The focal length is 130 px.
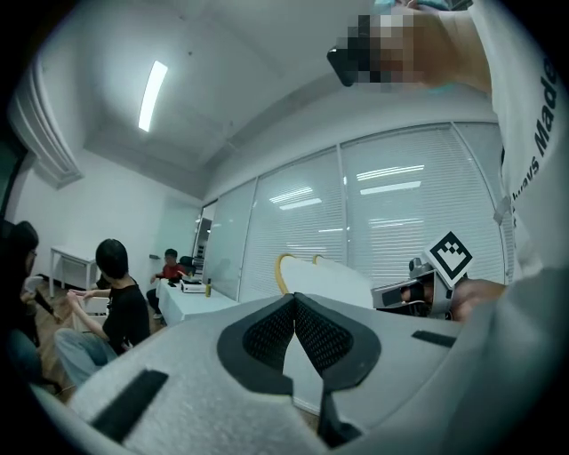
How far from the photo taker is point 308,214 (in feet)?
3.567

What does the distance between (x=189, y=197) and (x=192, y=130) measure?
1422 mm

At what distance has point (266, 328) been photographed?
0.229 feet

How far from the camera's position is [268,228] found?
4.291ft

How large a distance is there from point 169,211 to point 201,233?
2.710 feet

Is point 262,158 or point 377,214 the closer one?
point 377,214

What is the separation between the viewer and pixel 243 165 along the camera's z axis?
2050 millimetres

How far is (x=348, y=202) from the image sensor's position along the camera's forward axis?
3.037 feet

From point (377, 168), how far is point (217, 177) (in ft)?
9.803

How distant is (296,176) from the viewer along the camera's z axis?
1294 millimetres

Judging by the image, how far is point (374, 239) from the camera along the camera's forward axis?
76.2 cm

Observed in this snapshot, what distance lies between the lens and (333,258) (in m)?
0.879

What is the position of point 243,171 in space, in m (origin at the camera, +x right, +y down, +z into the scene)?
(-0.722, -0.888, 1.974)

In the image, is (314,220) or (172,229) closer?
(314,220)

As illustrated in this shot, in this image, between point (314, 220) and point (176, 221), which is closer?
point (314, 220)

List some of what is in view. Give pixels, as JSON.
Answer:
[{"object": "slippers", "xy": [325, 276]}]

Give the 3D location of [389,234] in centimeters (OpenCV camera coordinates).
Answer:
(62.0, 3.8, 71.5)

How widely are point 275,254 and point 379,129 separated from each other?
4.743 feet
